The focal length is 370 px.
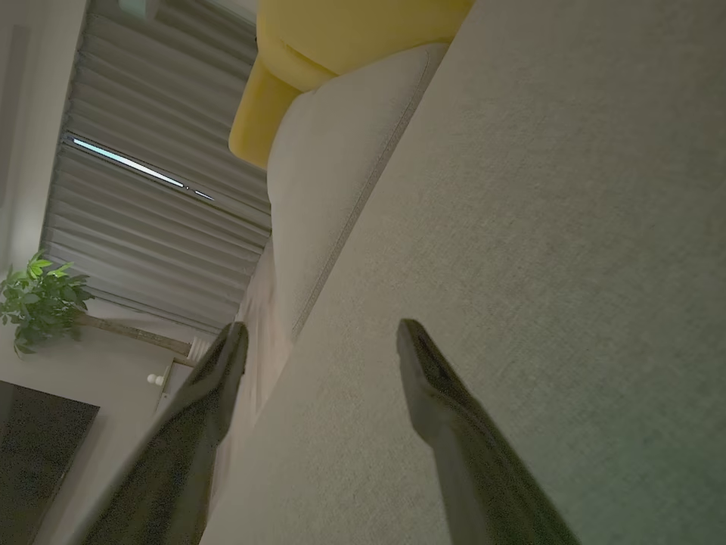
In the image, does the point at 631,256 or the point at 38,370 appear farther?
the point at 38,370

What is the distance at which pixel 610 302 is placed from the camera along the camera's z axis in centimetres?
14.8

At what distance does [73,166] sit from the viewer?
3200 millimetres

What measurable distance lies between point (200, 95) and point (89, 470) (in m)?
3.115

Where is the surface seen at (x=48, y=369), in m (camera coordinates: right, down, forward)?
(-2.503, 0.764, 2.596)

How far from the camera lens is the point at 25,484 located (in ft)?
5.897

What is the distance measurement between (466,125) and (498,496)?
0.271m

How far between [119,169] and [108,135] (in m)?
0.300

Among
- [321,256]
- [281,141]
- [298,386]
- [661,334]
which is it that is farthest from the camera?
[281,141]

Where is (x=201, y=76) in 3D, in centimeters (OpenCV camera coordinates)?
(-140.7, -171.7, 320.7)

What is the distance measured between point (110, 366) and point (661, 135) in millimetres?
3751

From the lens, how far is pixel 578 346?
15.1cm

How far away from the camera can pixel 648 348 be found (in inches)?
5.21

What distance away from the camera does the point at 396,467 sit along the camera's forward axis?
20.3cm

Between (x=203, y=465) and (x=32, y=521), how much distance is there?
8.936 feet

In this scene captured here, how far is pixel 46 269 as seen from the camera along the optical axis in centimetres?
284.9

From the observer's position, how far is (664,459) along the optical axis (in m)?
0.117

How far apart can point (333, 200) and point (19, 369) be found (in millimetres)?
3276

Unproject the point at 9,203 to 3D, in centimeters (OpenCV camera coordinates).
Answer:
(-315.9, -64.2, 296.0)

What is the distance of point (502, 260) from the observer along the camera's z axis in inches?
7.84

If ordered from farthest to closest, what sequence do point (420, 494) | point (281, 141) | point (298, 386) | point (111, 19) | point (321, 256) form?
point (111, 19)
point (281, 141)
point (321, 256)
point (298, 386)
point (420, 494)

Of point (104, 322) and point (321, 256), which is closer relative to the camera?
point (321, 256)

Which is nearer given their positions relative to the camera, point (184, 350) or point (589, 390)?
point (589, 390)
